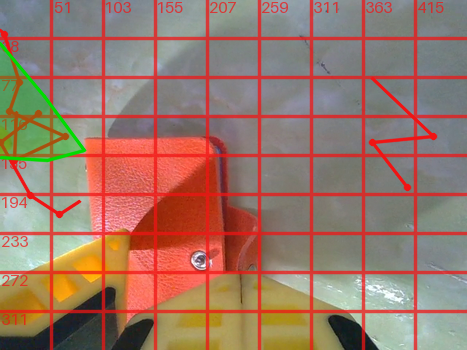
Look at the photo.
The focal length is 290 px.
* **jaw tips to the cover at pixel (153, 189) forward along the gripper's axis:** 3.7 centimeters.
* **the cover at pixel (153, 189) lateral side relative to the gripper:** Left.
